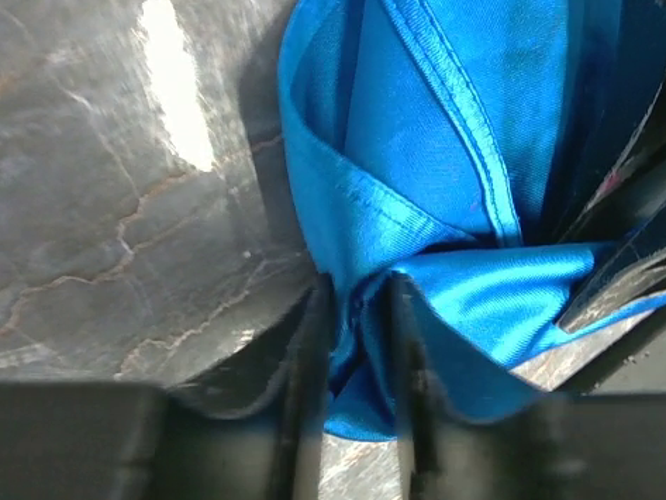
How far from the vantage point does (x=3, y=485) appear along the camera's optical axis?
32 mm

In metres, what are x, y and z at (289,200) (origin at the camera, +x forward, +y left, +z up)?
(0.140, 0.011, 0.013)

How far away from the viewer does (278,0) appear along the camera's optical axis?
0.391ft

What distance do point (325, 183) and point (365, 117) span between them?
19 millimetres

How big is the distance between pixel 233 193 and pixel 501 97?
89 mm

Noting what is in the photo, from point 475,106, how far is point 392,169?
2.9cm

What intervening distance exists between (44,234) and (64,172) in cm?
1.3

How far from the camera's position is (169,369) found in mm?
139

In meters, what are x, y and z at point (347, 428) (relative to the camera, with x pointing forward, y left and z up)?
(0.152, -0.004, -0.048)

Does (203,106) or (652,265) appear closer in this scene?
(203,106)

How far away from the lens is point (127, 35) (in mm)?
106

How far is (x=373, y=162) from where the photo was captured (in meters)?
0.14

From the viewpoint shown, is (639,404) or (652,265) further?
(652,265)

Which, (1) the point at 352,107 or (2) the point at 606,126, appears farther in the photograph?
(2) the point at 606,126

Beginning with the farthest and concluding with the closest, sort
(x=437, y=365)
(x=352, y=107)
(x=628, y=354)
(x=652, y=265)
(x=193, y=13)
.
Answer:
(x=628, y=354), (x=652, y=265), (x=352, y=107), (x=193, y=13), (x=437, y=365)

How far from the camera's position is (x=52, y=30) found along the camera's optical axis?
9.9cm

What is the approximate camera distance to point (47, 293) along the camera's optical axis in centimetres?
11.6

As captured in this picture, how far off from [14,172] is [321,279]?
6.9cm

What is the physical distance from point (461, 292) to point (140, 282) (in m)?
0.09

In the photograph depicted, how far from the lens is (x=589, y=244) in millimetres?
184

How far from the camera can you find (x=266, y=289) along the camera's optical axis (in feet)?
0.48

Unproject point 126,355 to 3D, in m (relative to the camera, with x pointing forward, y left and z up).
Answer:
(0.131, 0.047, -0.024)

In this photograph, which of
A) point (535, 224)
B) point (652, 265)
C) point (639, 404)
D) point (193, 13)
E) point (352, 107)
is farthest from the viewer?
point (535, 224)
